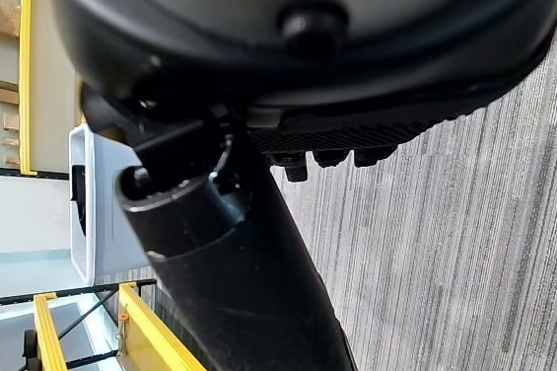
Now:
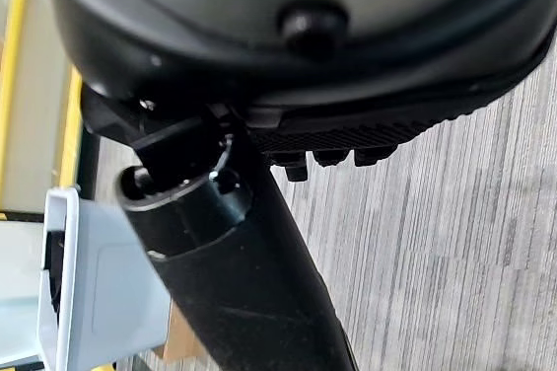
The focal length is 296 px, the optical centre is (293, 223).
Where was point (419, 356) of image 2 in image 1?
[360, 238]
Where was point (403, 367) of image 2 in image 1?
[349, 249]
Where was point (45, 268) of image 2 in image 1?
[73, 199]
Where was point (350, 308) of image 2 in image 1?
[314, 212]
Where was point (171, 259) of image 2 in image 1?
on the gripper
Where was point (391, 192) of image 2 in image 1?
hidden
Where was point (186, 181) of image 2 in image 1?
on the gripper
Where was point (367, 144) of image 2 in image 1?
on the gripper
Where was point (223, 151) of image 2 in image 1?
on the gripper
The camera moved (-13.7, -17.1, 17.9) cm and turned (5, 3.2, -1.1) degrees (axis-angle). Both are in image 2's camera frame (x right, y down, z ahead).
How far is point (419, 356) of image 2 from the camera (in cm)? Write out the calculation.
In image 1: (360, 238)
Lens distortion: small
Without the rotation = (360, 238) rotated by (-5, -3.2, 1.1) degrees = (343, 265)
Shift in y = 265 - 356 = -91 px
Pixels from centre = 265 - 223 = 42 px
Depth = (focal length · move down - pixels from centre · move ahead) / shift = (296 · (-17.1) - 42 · 17.9) / (-91) = (-5061.6 - 751.8) / (-91) = -5813.4 / (-91) = 63.9 cm
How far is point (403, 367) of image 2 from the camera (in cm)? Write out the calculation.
In image 1: (349, 249)
Lens distortion: small
Without the rotation = (349, 249) rotated by (-5, -3.2, 1.1) degrees = (332, 276)
Shift in y = 276 - 367 = -91 px
Pixels from centre = 276 - 223 = 53 px
Depth = (focal length · move down - pixels from centre · move ahead) / shift = (296 · (-17.1) - 53 · 17.9) / (-91) = (-5061.6 - 948.7) / (-91) = -6010.3 / (-91) = 66.0 cm
